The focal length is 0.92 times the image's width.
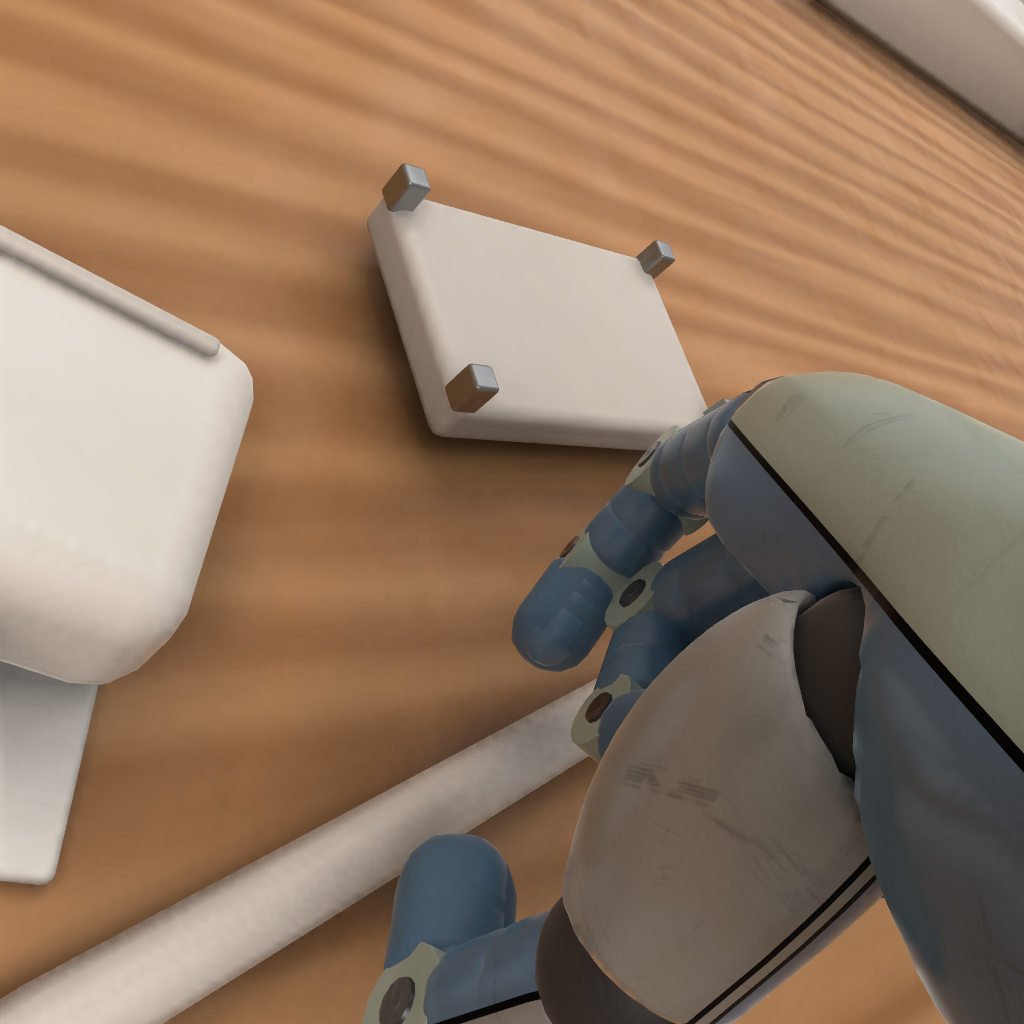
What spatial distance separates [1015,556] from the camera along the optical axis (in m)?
0.064

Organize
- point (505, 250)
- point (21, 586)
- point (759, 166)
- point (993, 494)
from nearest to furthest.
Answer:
point (993, 494)
point (21, 586)
point (505, 250)
point (759, 166)

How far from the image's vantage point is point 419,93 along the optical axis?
0.256m

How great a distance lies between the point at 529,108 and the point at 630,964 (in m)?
0.264

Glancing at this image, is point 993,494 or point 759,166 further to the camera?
point 759,166

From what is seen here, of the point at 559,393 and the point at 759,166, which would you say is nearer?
the point at 559,393

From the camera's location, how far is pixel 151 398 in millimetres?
124

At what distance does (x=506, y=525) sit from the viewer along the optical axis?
7.91 inches

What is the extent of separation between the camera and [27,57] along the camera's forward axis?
177 mm

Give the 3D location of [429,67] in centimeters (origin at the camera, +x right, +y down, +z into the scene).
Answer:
(-2.3, -12.4, 26.5)

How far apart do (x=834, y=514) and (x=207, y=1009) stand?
10.2cm

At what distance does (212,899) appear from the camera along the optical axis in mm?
123

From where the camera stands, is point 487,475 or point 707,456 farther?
point 487,475

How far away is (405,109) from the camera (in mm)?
248

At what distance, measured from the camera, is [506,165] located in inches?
10.51

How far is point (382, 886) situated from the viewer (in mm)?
147

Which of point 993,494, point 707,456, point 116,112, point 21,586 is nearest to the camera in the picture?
point 993,494

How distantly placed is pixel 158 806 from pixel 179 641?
2.5 cm

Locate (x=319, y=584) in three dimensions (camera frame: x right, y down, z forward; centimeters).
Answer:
(-3.3, 1.3, 16.5)

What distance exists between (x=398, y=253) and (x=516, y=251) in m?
0.033

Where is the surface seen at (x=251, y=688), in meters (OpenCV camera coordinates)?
(-0.041, 0.027, 0.148)

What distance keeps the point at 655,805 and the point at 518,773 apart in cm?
8.5

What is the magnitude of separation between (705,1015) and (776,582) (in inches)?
1.56
